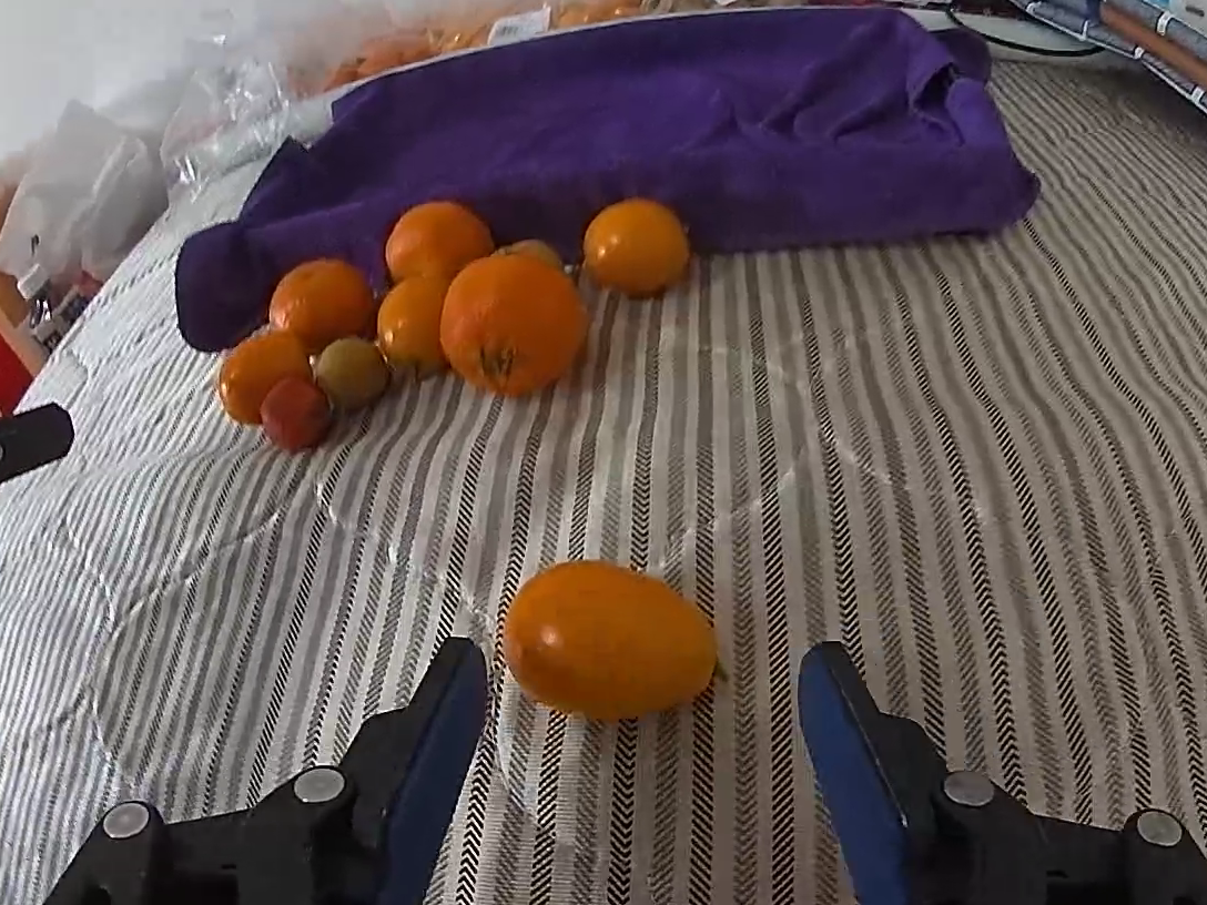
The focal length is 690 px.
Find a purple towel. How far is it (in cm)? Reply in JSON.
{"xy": [649, 124], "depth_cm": 30.1}
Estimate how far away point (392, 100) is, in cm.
36.2
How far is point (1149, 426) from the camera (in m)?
0.153
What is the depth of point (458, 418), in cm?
20.7
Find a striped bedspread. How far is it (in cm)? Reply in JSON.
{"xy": [1015, 501], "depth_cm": 15.0}
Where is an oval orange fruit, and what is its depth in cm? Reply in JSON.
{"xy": [610, 640], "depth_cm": 12.3}
